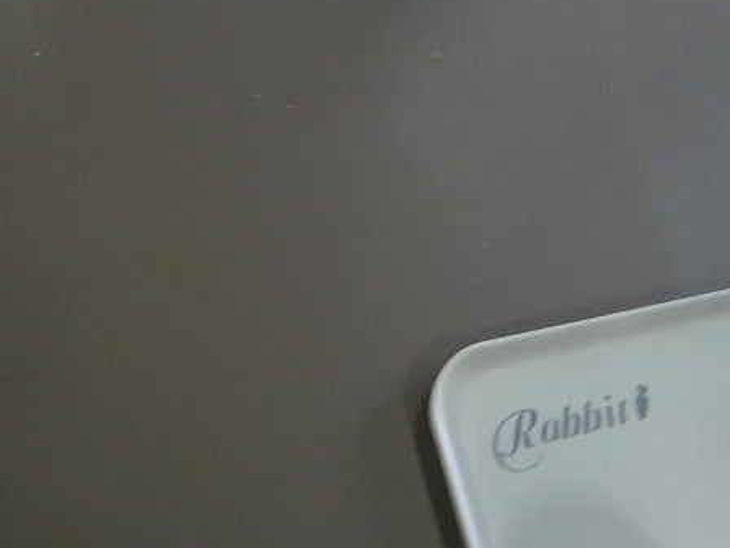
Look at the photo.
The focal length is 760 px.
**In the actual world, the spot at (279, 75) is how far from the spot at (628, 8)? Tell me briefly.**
Somewhere around 21.0 cm.

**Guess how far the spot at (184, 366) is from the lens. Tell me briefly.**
Estimated at 34.1 cm.

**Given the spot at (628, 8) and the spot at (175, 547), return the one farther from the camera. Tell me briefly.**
I'd go with the spot at (628, 8).

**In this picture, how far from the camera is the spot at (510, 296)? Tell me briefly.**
38.6 cm from the camera.

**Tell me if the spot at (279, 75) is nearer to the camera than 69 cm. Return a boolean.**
true

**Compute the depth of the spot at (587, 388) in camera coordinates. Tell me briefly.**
38.1 cm from the camera.

